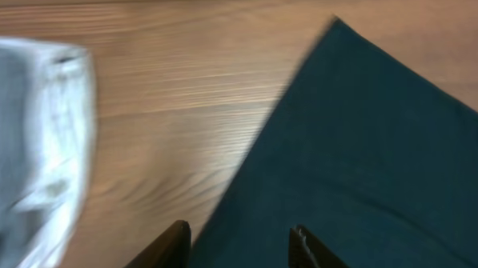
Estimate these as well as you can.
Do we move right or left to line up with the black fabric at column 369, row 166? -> right
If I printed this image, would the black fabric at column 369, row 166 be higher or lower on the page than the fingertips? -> higher
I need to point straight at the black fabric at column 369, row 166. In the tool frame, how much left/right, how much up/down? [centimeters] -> right: 18.6, down: 12.5
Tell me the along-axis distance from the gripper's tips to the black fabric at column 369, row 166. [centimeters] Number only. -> 25.2
